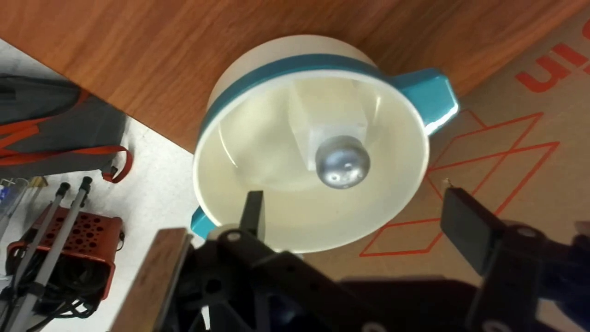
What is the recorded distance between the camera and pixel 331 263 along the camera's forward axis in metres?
0.281

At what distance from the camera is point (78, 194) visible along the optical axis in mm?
1095

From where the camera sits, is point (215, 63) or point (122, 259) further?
point (122, 259)

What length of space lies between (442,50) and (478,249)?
0.126m

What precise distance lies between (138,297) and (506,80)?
259 mm

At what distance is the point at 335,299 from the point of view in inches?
3.09

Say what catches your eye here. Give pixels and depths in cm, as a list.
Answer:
- pot [295, 48]: 16.3 cm

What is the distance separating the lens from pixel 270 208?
233 millimetres

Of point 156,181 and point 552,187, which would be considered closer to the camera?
point 552,187

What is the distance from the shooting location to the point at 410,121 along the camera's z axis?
165 mm

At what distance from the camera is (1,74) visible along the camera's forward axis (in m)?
0.875

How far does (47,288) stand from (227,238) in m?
1.244

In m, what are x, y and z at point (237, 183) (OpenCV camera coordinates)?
(-0.039, 0.011, 0.225)

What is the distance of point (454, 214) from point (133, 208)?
1.298 meters

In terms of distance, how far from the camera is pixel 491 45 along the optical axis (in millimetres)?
206

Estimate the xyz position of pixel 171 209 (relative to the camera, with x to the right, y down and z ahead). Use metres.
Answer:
(-0.474, 0.158, 1.280)

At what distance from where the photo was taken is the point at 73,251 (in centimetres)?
109.2

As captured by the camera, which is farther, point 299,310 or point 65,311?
point 65,311
